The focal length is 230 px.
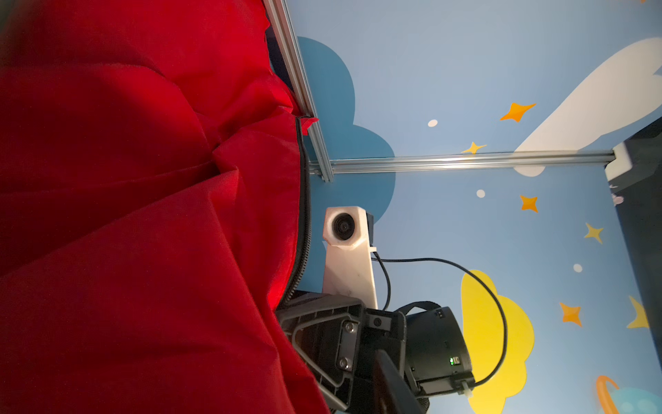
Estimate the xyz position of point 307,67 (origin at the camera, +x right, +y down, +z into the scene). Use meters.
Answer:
(-0.040, -0.336, 0.515)

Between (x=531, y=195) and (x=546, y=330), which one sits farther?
(x=531, y=195)

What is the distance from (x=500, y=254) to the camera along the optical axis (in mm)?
670

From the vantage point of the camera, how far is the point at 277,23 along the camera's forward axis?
1.266 ft

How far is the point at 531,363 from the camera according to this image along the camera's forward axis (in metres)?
0.588

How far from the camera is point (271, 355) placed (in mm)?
73

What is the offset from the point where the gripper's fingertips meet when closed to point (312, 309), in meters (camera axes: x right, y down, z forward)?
(-0.007, -0.006, 0.044)

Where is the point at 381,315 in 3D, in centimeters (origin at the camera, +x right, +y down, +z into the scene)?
(4.3, 6.2, 17.9)

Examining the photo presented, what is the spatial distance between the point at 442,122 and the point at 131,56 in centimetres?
67.8

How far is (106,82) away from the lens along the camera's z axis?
0.437 feet

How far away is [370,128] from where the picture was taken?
2.238ft

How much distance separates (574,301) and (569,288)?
31 millimetres

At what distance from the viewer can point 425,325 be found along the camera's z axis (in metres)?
0.227

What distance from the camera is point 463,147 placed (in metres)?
0.719

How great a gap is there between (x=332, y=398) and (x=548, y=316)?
2.490ft

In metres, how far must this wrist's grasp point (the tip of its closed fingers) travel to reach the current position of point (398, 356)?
0.084

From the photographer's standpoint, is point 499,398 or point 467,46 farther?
point 499,398

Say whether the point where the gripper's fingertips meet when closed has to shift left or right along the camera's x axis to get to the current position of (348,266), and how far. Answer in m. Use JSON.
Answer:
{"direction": "right", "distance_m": 0.020}

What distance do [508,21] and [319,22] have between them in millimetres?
335

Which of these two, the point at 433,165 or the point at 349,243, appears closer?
the point at 349,243

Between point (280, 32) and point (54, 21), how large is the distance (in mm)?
337

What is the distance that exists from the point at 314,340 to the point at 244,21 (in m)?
0.351

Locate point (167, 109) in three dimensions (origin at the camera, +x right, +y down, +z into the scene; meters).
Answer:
(-0.112, -0.079, 0.163)

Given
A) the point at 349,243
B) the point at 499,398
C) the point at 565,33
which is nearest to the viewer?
the point at 349,243

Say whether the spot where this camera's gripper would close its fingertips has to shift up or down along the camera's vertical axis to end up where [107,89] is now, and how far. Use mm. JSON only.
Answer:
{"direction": "up", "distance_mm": 126}

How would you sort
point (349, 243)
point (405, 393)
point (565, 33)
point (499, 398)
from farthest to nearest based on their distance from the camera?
point (499, 398), point (565, 33), point (349, 243), point (405, 393)

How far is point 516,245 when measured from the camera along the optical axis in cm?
66.9
